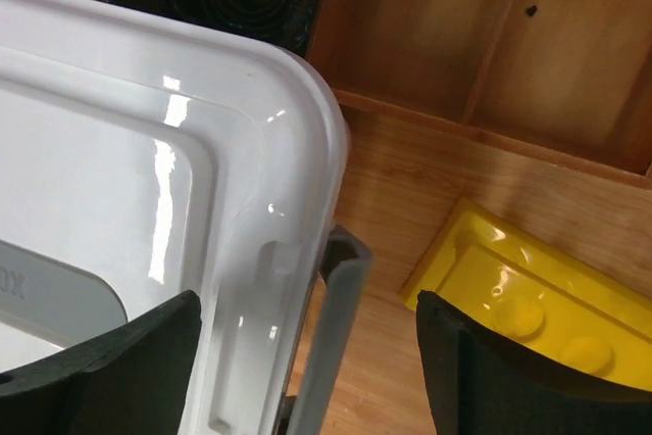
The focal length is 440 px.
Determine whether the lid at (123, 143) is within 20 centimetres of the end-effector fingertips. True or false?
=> true
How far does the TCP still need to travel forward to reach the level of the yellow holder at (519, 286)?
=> approx. 6.6 centimetres
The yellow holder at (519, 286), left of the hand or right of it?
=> right
